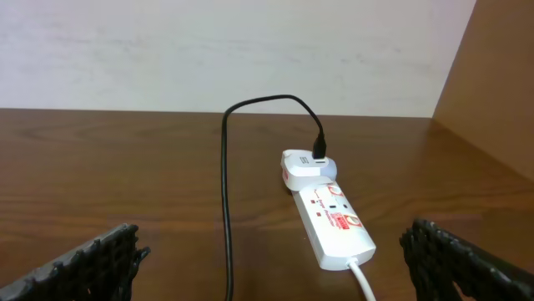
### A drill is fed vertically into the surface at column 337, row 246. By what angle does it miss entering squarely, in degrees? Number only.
7

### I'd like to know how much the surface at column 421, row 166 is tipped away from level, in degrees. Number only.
0

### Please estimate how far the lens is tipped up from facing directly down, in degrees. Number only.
60

